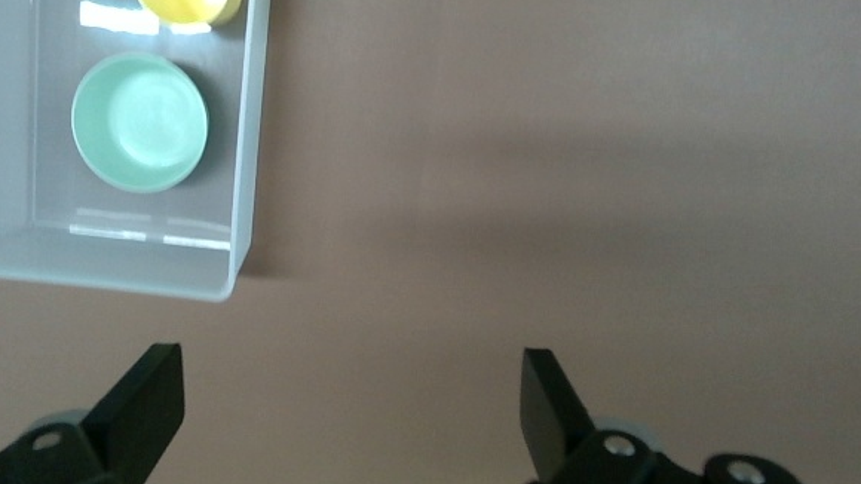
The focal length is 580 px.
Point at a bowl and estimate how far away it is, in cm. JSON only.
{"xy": [141, 123], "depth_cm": 55.2}
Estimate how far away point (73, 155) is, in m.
0.56
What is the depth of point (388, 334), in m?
0.58
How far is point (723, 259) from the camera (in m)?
0.57
